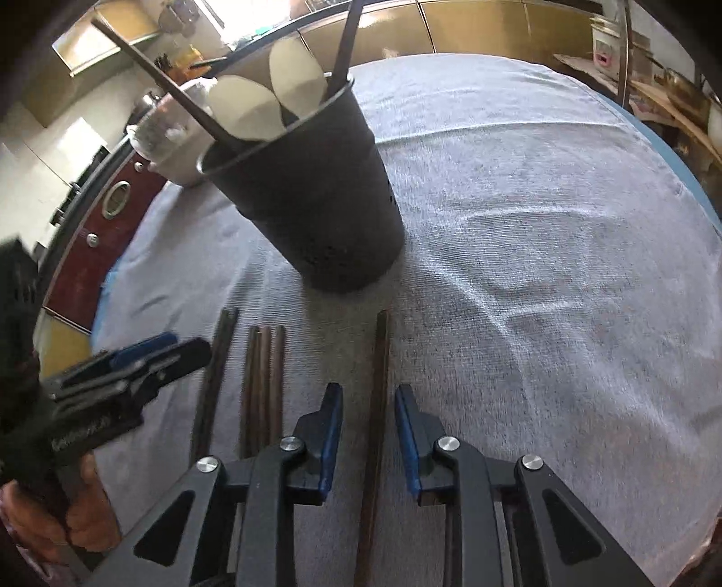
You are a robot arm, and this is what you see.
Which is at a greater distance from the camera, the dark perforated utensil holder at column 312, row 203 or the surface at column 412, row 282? The surface at column 412, row 282
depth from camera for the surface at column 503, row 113 Around 7.6 in
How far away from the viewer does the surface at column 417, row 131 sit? Around 8.4 in
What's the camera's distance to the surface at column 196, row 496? Around 2.0 in
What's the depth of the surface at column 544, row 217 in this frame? Around 5.5 in
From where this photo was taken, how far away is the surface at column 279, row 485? Around 2.4 in
